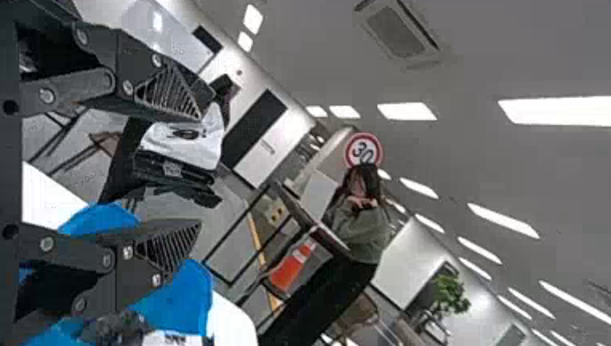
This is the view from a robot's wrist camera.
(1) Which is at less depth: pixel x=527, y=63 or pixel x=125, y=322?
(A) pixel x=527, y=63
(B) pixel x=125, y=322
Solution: B
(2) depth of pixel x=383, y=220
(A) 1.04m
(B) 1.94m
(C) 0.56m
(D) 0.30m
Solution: B
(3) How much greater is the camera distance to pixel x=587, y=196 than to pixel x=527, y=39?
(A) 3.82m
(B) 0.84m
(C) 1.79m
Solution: B
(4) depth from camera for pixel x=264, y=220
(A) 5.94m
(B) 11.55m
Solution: A
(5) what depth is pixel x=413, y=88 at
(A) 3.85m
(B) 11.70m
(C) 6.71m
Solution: A
